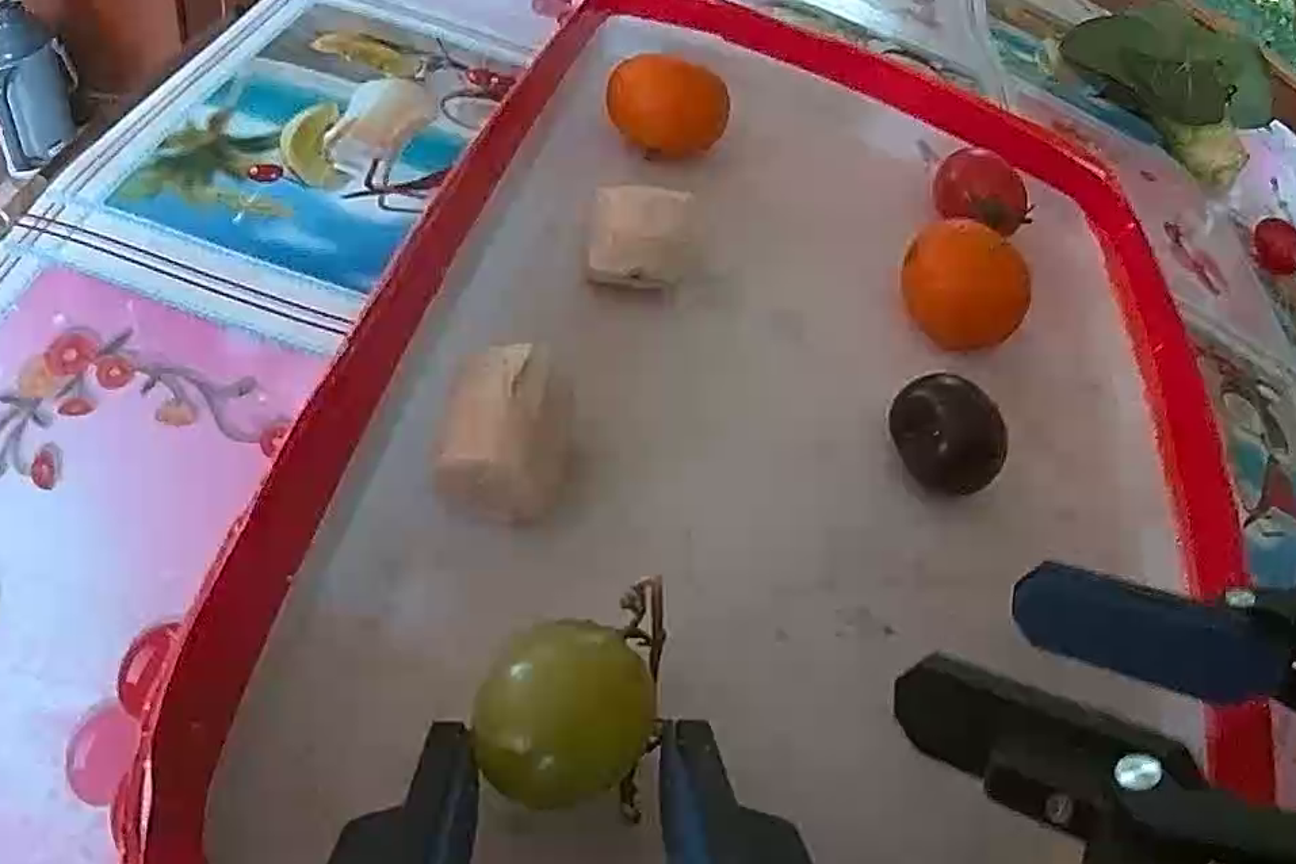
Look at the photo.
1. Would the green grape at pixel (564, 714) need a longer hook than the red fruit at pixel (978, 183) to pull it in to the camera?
no
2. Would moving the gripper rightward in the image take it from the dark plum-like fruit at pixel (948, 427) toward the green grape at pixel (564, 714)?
no
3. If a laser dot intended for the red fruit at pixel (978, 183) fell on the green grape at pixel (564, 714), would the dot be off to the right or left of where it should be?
left
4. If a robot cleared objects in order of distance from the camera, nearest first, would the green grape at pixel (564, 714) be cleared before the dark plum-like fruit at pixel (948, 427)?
yes
